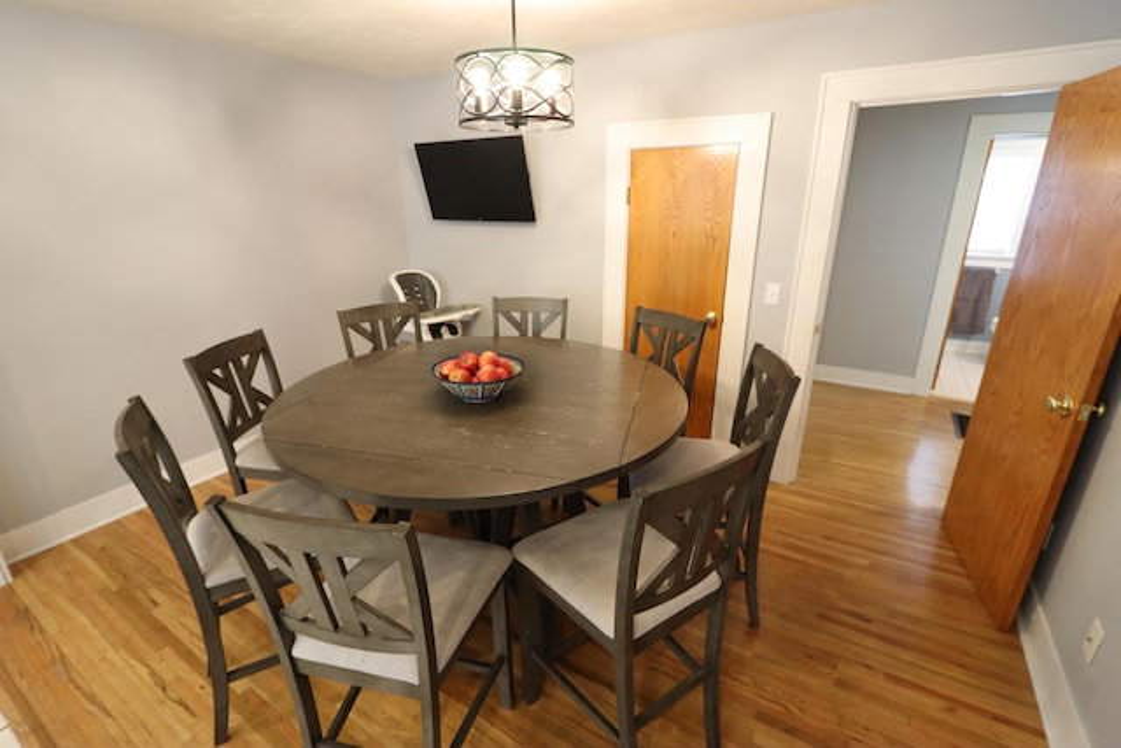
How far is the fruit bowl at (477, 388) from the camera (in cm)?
175.2
